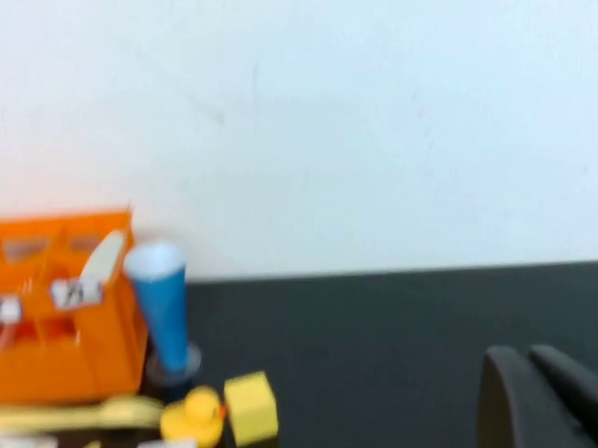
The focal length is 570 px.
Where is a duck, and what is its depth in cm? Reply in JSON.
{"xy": [196, 417], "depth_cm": 48.5}
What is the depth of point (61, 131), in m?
0.620
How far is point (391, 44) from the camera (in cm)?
58.0
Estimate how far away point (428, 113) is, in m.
0.620
